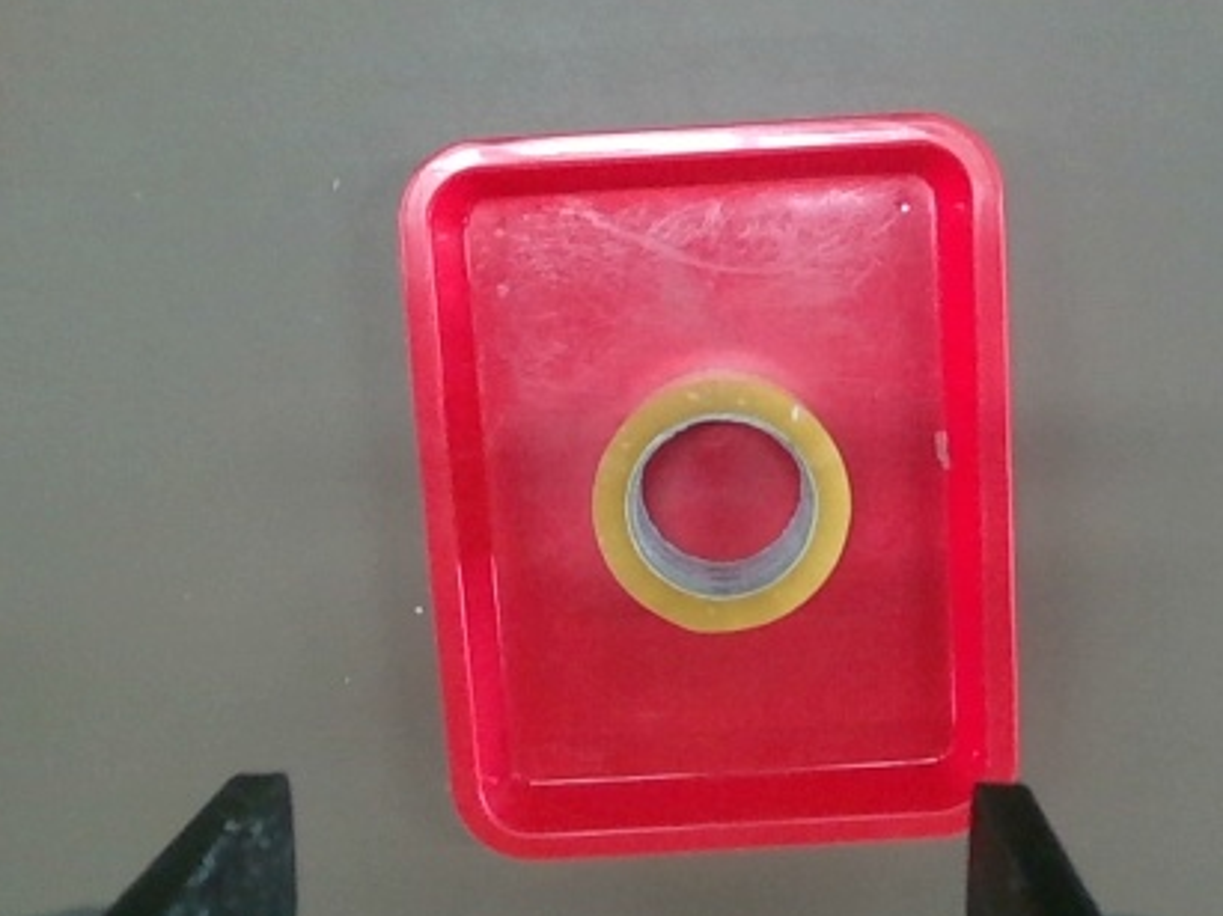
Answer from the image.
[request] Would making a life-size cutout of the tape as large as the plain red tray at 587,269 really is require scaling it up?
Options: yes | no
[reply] yes
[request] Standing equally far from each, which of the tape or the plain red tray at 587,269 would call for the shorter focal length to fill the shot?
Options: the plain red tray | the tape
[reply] the plain red tray
